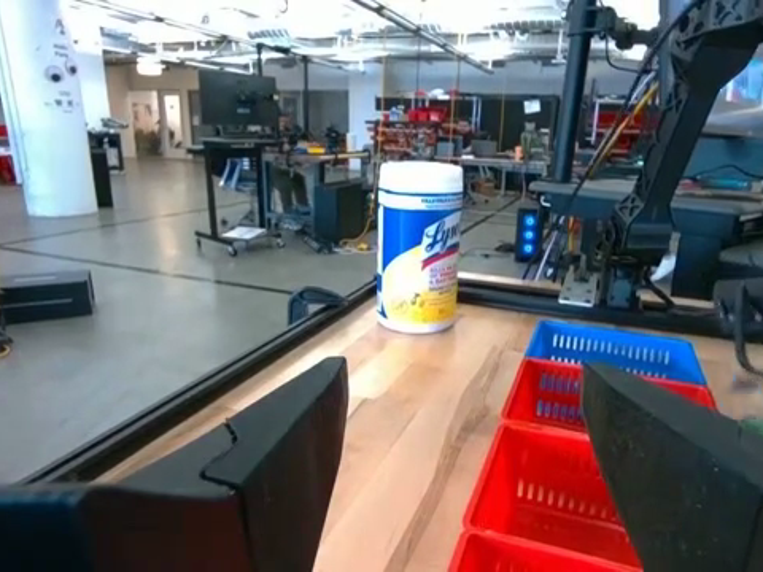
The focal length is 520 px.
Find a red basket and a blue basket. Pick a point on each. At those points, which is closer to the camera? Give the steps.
Red basket: pixel (544, 399), depth ≈ 46.1 cm
Blue basket: pixel (654, 356), depth ≈ 51.1 cm
Compare the depths: 46.1 < 51.1
Answer: red basket
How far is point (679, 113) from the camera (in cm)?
56.8
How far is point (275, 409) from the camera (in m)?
0.080
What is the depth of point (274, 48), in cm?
472.3
